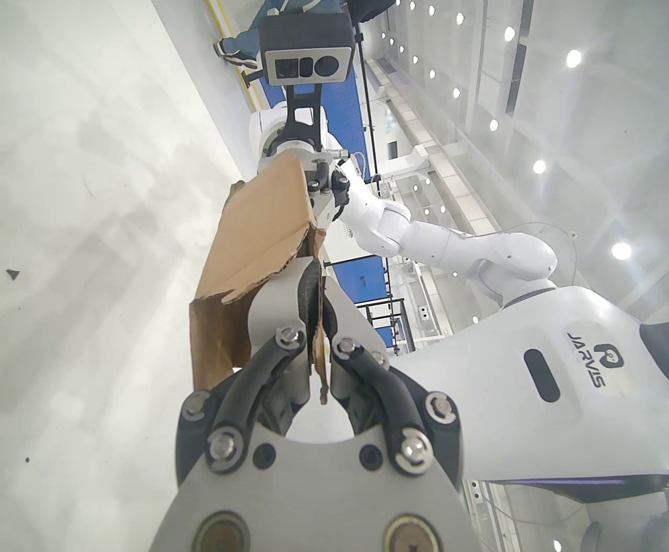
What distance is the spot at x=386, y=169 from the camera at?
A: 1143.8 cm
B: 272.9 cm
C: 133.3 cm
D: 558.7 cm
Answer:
D: 558.7 cm
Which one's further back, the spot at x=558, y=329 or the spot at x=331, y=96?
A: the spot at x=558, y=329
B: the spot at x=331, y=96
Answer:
B: the spot at x=331, y=96
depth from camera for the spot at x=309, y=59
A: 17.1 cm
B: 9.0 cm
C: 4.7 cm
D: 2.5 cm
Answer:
A: 17.1 cm
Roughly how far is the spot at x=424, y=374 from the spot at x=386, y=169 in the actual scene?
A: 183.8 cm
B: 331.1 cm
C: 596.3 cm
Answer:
C: 596.3 cm
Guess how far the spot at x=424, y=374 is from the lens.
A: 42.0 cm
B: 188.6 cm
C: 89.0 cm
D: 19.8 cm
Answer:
A: 42.0 cm
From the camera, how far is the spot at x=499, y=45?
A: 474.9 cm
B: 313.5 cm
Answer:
B: 313.5 cm
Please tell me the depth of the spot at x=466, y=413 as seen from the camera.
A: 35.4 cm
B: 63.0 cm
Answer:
A: 35.4 cm
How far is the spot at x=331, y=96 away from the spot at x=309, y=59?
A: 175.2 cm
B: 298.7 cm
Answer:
B: 298.7 cm
